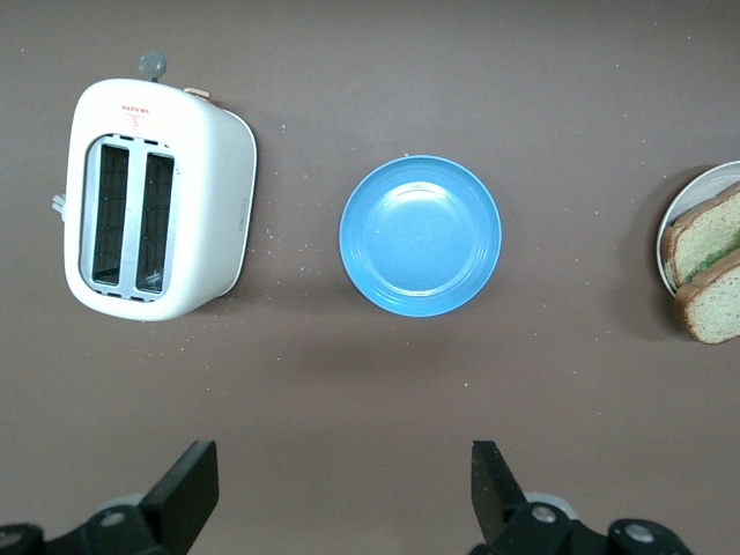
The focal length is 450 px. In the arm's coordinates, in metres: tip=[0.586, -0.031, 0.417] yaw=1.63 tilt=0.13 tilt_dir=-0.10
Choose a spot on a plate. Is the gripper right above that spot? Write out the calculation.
Plate: pixel (420, 228)
Spot straight below the gripper: (372, 262)
Gap right in the picture ≈ 0.062 m
Gap up in the picture ≈ 0.041 m
Picture right, in the arm's axes = (cos(yaw), sin(yaw)) = (cos(1.63), sin(1.63)) = (-0.059, 0.998)
Picture up, in the arm's axes = (-sin(yaw), cos(yaw)) = (-0.998, -0.059)
Move = gap right * picture right + gap up * picture up = 0.062 * (-0.059, 0.998) + 0.041 * (-0.998, -0.059) = (-0.045, 0.059) m
Target = tip + move = (0.586, -0.031) + (-0.045, 0.059) = (0.541, 0.028) m
Distance to move = sqrt((-0.045)^2 + 0.059^2) = 0.074 m
Lined up (within 0.02 m)? 0.074 >= 0.02, so no
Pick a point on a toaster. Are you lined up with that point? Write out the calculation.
Toaster: pixel (155, 207)
Spot straight below the gripper: (372, 262)
Gap right in the picture ≈ -0.202 m
Gap up in the picture ≈ 0.080 m
Picture right, in the arm's axes = (cos(yaw), sin(yaw)) = (cos(1.63), sin(1.63)) = (-0.059, 0.998)
Picture up, in the arm's axes = (-sin(yaw), cos(yaw)) = (-0.998, -0.059)
Move = gap right * picture right + gap up * picture up = -0.202 * (-0.059, 0.998) + 0.080 * (-0.998, -0.059) = (-0.068, -0.206) m
Target = tip + move = (0.586, -0.031) + (-0.068, -0.206) = (0.518, -0.237) m
Distance to move = sqrt((-0.068)^2 + (-0.206)^2) = 0.217 m
Lined up (within 0.02 m)? 0.217 >= 0.02, so no
